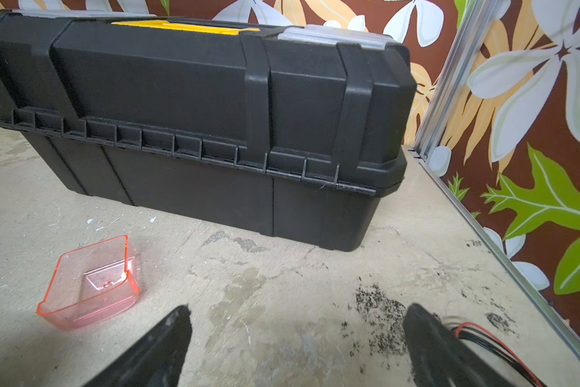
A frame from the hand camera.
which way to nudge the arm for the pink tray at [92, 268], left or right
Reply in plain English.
It's left for the pink tray.
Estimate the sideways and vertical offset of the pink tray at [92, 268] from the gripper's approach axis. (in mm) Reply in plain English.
It's 205 millimetres left and 71 millimetres down in the gripper's frame.
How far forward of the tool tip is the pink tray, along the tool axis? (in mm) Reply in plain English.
Roughly 97 millimetres ahead of the tips.
